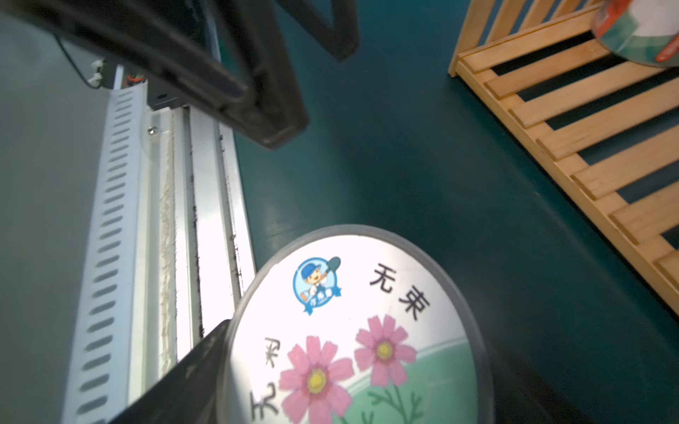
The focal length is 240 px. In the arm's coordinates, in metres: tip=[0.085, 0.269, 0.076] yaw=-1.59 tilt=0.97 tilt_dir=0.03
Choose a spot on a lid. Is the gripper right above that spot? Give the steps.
Lid: at (354, 343)
Going straight down, the gripper lands at: (341, 334)
Error right in the image: about 0.005 m
Error up in the image: about -0.002 m
Image right, in the arm's axes = (cos(yaw), sin(yaw)) = (cos(-1.59), sin(-1.59)) = (-0.019, -1.000)
Image up, in the arm's axes = (-sin(yaw), cos(yaw)) = (1.000, -0.019)
Move = error right * image right + error up * image up = 0.005 * (-0.019, -1.000) + (-0.002) * (1.000, -0.019) = (-0.002, -0.005) m
New position = tip + move = (0.085, 0.269) + (-0.002, -0.005) = (0.083, 0.264) m
Distance to move = sqrt((-0.002)^2 + (-0.005)^2) = 0.005 m
Lined up (within 0.02 m)? 0.005 < 0.02, so yes
